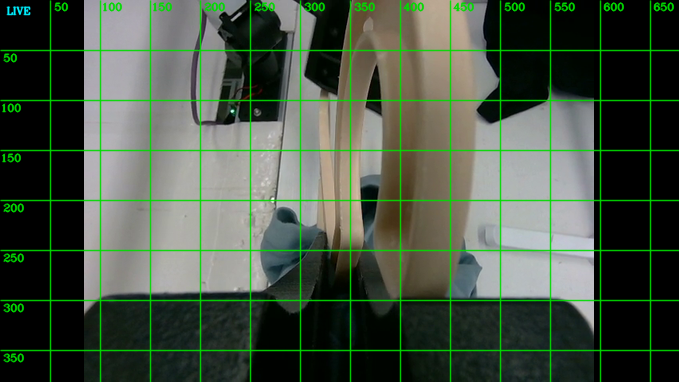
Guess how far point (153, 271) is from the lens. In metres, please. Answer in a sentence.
The estimated depth of point (153, 271) from the camera is 0.49 m.

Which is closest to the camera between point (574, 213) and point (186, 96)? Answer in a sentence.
Point (574, 213) and point (186, 96) differ in depth, and the closer of them is point (574, 213).

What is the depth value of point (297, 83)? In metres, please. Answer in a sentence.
Point (297, 83) sits 0.58 m from the camera.

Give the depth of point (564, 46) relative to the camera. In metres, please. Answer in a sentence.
Along the camera's viewing axis, point (564, 46) is 0.52 m out.

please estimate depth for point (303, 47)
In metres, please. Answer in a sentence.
Measured from the camera, point (303, 47) is 0.61 m away.

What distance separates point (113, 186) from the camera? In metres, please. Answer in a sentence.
The depth at point (113, 186) is 0.54 m.

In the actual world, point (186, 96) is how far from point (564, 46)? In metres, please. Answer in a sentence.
The actual distance between point (186, 96) and point (564, 46) is close to 0.67 m.

